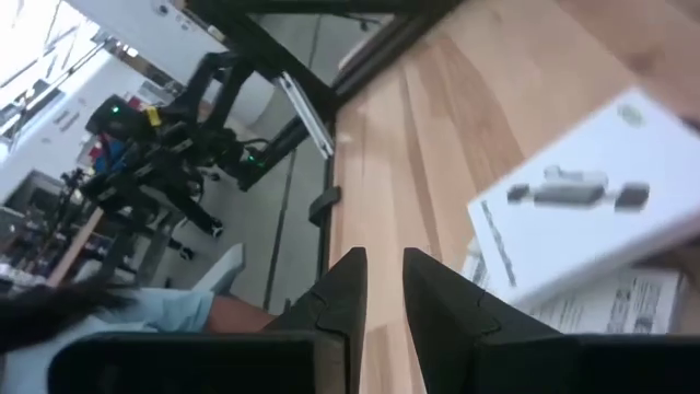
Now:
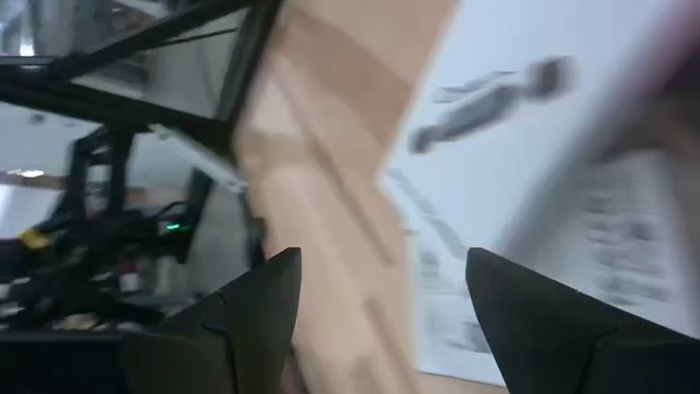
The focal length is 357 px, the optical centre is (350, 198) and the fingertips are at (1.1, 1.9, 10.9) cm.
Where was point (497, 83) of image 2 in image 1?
[601, 183]
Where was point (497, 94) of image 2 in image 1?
[595, 190]
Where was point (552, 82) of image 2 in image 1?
[636, 202]
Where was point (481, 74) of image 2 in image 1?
[588, 169]
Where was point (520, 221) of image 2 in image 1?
[566, 278]
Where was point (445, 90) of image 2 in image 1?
[554, 168]
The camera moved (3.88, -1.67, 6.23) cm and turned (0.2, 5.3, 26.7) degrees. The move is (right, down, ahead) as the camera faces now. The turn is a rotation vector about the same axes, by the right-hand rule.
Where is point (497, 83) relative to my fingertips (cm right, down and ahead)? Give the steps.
In image 1: (601, 183)
Lens distortion: small, but there's too little parallax to triangulate reliably
Depth ≈ 13.0 cm
Right of the camera = (x - centre x) × depth / focal length = (497 - 350) × 13.0 / 357 = 5.4 cm
Down from the camera = (y - centre y) × depth / focal length = (83 - 198) × 13.0 / 357 = -4.2 cm
From the fingertips = (right, down, depth) - fingertips = (5.4, -4.2, 13.0) - (1.1, 1.9, 10.9) = (4.3, -6.1, 2.1) cm
Between the fingers? no
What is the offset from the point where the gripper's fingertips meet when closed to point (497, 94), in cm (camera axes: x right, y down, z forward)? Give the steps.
In image 1: (595, 190)
Lens distortion: small, but there's too little parallax to triangulate reliably
Depth ≈ 13.0 cm
Right of the camera = (x - centre x) × depth / focal length = (497 - 350) × 13.0 / 357 = 5.4 cm
Down from the camera = (y - centre y) × depth / focal length = (94 - 198) × 13.0 / 357 = -3.8 cm
From the fingertips = (right, down, depth) - fingertips = (5.4, -3.8, 13.0) - (1.1, 1.9, 10.9) = (4.3, -5.7, 2.1) cm
Between the fingers? no
